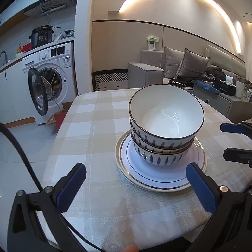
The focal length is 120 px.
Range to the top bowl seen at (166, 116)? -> 19.6 centimetres
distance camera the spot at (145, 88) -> 19.1 centimetres
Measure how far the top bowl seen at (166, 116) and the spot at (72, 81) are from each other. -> 112.6 centimetres
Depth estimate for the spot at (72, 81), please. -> 104.2 centimetres
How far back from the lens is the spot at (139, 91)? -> 18.7 centimetres
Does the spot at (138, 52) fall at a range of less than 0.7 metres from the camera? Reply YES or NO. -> NO
